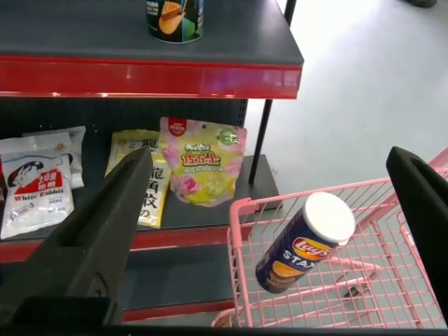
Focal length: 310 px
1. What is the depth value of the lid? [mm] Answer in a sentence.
The z-distance from the camera to the lid is 377 millimeters.
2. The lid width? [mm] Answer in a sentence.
Edge to edge, the lid spans 67 millimeters.
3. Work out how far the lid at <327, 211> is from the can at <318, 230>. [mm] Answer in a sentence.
The direct distance between the lid at <327, 211> and the can at <318, 230> works out to 30 millimeters.
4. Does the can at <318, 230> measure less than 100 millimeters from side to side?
Yes.
